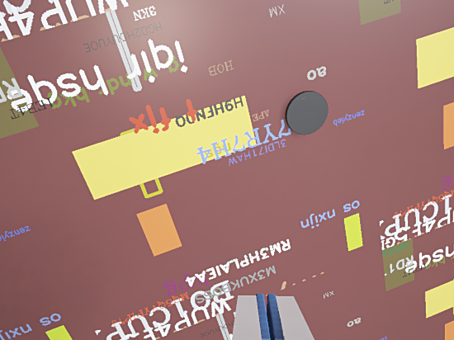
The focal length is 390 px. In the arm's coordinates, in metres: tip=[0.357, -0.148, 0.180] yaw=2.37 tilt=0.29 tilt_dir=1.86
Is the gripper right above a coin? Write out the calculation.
Coin: pixel (306, 112)
Where the gripper would land: (200, 170)
Error right in the image: about 0.047 m
Error up in the image: about 0.023 m
Image right, in the arm's axes = (cos(yaw), sin(yaw)) = (cos(2.37), sin(2.37)) = (-0.717, 0.697)
Image up, in the arm's axes = (-sin(yaw), cos(yaw)) = (-0.697, -0.717)
Move = error right * image right + error up * image up = 0.047 * (-0.717, 0.697) + 0.023 * (-0.697, -0.717) = (-0.050, 0.016) m
Target = tip + move = (0.357, -0.148) + (-0.050, 0.016) = (0.307, -0.132) m
Length of the move = sqrt((-0.050)^2 + 0.016^2) = 0.052 m
Lined up (within 0.02 m)? 0.052 >= 0.02, so no
